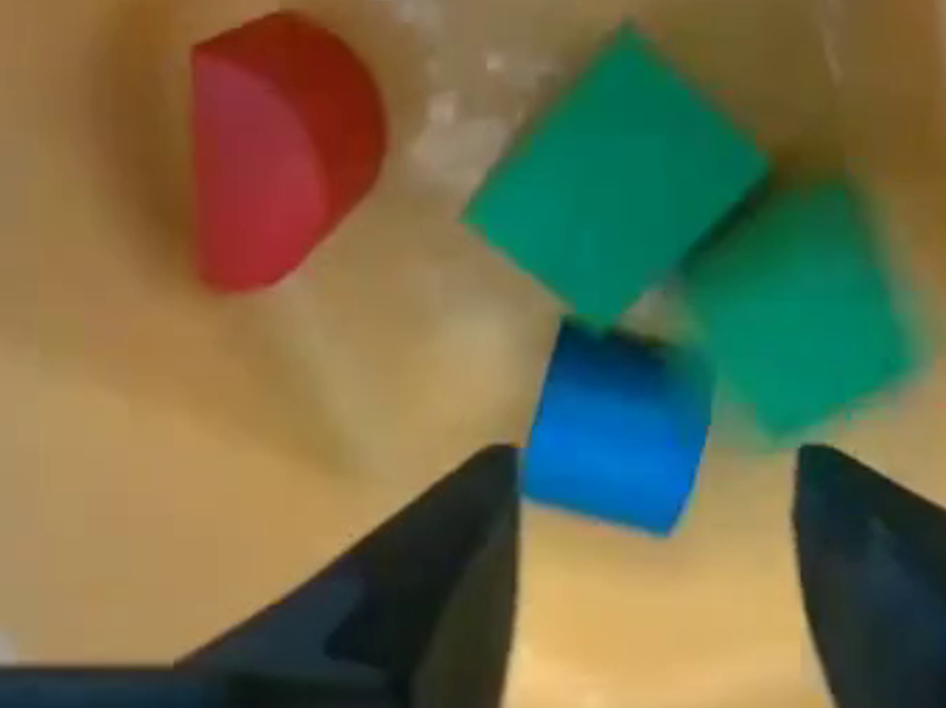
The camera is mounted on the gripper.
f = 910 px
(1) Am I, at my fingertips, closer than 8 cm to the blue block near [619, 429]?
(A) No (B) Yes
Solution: B
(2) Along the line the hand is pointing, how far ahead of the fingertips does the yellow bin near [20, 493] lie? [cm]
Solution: 1.4 cm
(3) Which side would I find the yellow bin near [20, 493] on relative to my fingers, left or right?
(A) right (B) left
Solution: B
